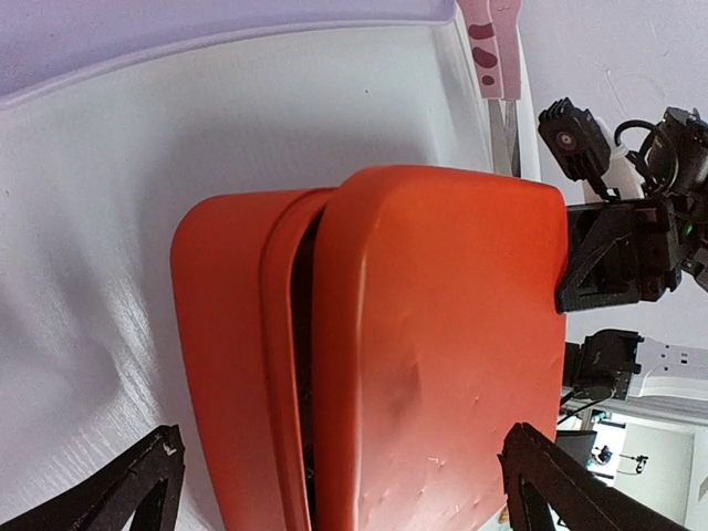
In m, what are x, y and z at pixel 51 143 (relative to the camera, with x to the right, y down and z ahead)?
(-0.084, -0.033, 0.082)

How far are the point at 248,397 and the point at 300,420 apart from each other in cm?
1.8

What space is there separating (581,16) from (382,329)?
0.518m

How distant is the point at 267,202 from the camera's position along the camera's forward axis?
0.336 feet

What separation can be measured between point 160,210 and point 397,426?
0.100m

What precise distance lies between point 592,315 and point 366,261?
649 millimetres

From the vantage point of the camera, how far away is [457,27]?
10.06 inches

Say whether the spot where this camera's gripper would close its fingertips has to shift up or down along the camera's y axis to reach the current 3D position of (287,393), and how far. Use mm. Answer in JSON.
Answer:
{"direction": "up", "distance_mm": 18}

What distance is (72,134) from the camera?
86 millimetres

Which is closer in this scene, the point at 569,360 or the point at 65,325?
the point at 65,325

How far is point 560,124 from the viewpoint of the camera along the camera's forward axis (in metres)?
0.206

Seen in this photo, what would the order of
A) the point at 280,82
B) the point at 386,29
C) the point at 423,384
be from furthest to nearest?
the point at 386,29 > the point at 280,82 > the point at 423,384

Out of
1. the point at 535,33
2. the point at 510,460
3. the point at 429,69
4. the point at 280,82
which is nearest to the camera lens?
the point at 510,460

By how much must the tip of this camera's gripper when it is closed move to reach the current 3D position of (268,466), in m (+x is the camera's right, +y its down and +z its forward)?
(-0.023, 0.012, 0.011)

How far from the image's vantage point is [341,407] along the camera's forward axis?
9.2 cm

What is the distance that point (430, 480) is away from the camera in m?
0.121

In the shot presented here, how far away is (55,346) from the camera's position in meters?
0.088

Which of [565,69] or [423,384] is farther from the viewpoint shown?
[565,69]

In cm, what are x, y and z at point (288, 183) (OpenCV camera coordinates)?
(-2.2, -3.1, 15.0)

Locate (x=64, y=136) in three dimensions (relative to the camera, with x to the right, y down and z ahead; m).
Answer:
(-0.081, -0.035, 0.085)

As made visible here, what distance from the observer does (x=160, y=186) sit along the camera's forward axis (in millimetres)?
111

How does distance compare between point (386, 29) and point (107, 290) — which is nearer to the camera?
point (107, 290)

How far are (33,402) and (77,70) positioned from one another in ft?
0.323

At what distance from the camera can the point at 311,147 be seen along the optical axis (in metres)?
0.158

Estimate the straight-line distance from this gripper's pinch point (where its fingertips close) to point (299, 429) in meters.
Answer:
0.013

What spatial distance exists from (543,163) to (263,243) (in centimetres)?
51.3

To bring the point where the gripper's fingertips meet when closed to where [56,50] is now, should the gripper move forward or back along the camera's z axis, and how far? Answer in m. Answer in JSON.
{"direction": "back", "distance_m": 0.018}
